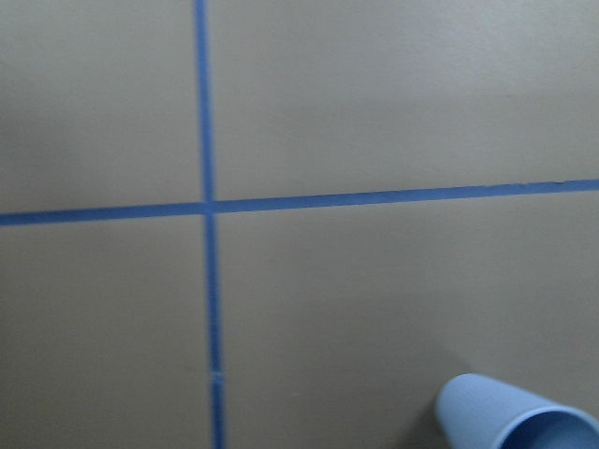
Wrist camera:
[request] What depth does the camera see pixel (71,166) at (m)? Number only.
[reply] 0.345
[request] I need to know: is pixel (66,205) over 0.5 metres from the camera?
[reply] No
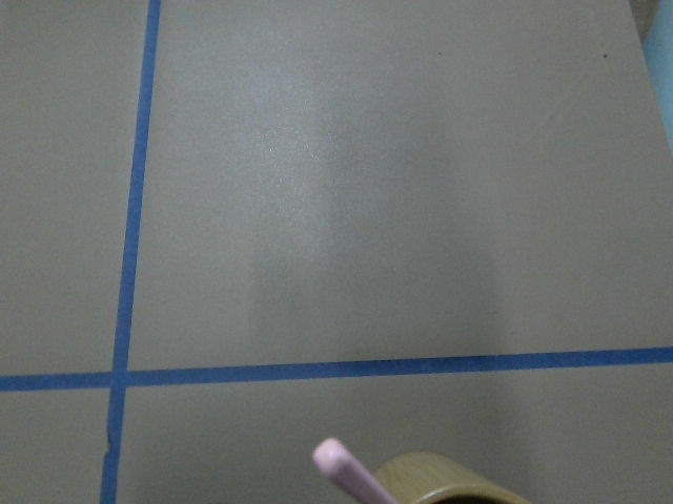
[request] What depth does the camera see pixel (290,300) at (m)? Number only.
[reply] 0.335
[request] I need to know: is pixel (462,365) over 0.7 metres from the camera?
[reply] No
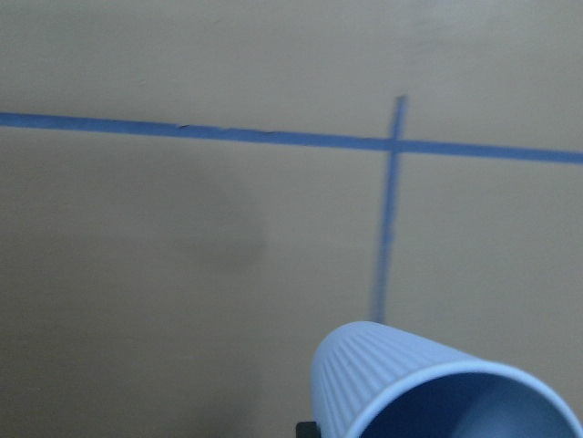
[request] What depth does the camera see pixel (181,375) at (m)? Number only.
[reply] 0.330
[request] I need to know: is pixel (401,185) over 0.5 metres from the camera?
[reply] No
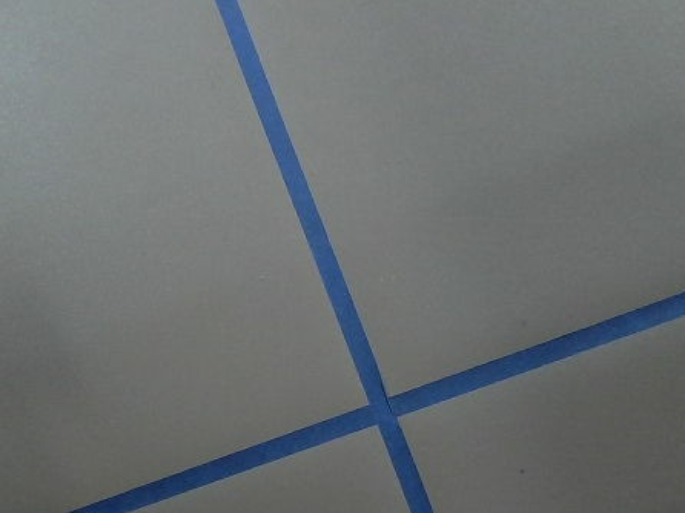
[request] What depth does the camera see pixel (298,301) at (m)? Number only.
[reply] 0.341
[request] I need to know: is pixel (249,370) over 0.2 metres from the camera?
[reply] Yes
